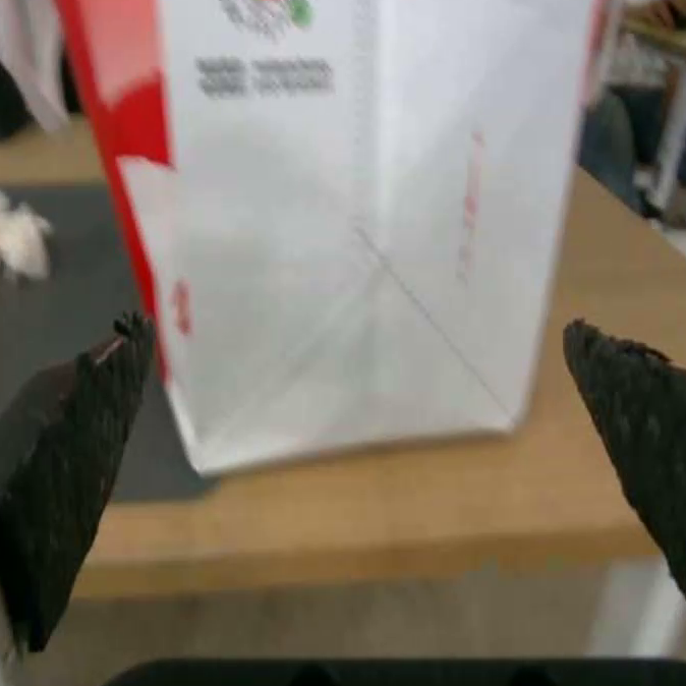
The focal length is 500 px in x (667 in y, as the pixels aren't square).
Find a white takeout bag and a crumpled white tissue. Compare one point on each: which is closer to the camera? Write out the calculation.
White takeout bag: pixel (360, 203), depth ≈ 24.0 cm
Crumpled white tissue: pixel (3, 235), depth ≈ 44.1 cm
Compare the depths: 24.0 < 44.1
Closer: white takeout bag
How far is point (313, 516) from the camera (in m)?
0.276
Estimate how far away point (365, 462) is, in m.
0.301
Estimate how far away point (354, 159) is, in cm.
23.4
